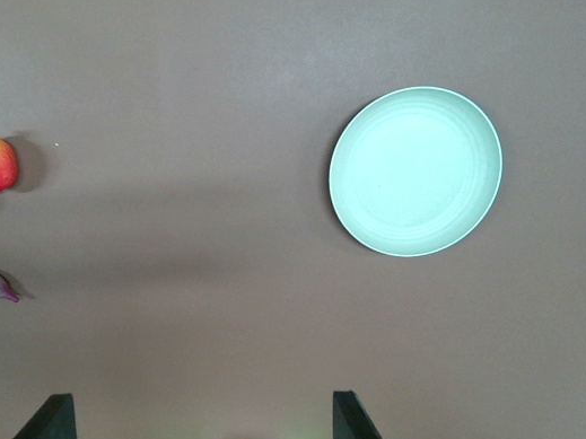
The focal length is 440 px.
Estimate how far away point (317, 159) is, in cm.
60.0
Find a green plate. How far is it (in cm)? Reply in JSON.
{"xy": [414, 177], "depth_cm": 59.5}
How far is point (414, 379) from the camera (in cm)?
68.2
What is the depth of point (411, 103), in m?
0.569
